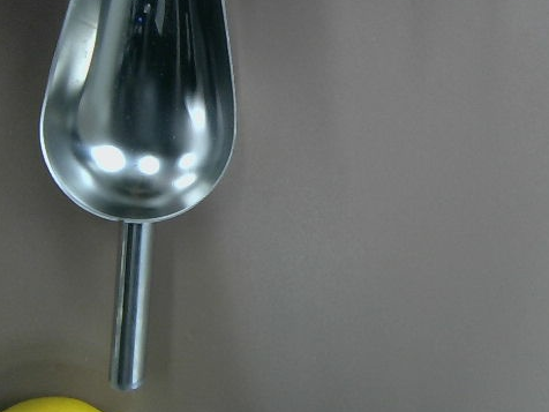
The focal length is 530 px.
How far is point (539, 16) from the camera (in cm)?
32.2
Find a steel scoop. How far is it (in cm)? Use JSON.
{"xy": [135, 92], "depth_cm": 28.1}
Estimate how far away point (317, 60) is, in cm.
31.6
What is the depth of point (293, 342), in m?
0.356
